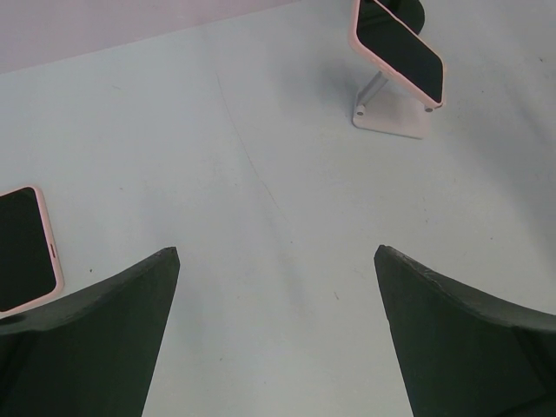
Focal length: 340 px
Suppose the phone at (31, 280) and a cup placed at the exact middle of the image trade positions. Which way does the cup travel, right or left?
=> left
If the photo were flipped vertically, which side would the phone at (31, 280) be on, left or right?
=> left
